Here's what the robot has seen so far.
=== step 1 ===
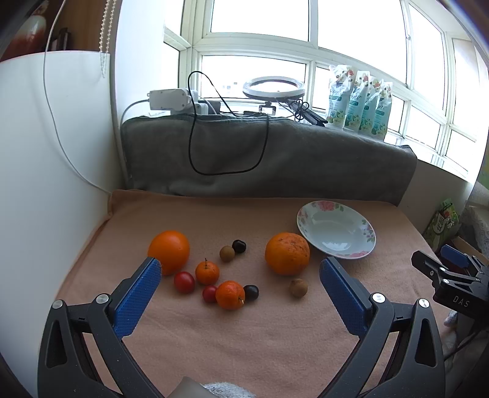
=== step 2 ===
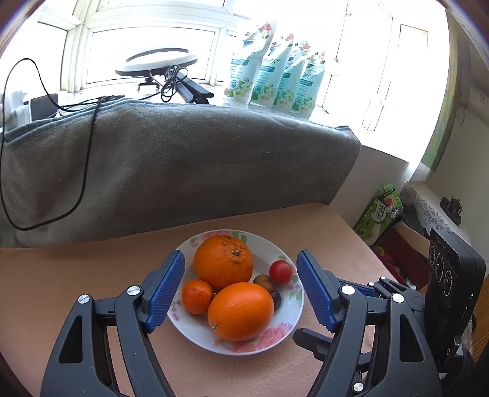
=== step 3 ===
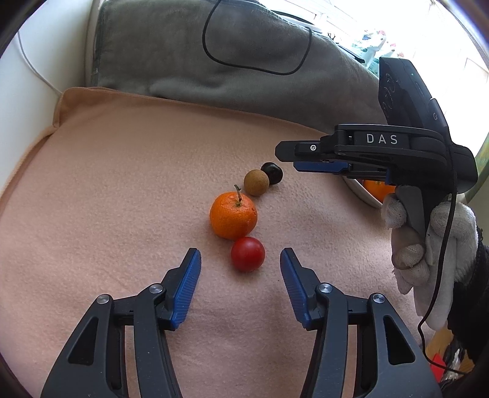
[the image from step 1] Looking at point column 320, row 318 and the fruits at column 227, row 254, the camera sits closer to point column 320, row 318.
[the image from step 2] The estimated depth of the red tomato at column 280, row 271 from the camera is 22.5 cm.
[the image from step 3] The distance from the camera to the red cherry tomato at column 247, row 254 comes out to 12.4 cm.
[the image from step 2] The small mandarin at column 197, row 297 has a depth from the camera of 17.7 cm.
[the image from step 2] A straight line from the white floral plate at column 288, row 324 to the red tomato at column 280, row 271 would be 6.9 cm long.
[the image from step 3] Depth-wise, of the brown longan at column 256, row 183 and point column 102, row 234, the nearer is point column 102, row 234.
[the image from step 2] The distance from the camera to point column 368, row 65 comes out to 102.9 cm.
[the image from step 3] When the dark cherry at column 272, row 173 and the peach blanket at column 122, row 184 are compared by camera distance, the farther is the dark cherry.
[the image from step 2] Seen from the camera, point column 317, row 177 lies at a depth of 36.3 cm.
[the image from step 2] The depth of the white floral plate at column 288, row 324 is 18.3 cm.
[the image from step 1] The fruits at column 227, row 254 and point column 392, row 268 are 33.7 cm apart.
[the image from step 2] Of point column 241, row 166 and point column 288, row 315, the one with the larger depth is point column 241, row 166.
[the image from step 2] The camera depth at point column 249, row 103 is 40.8 cm.
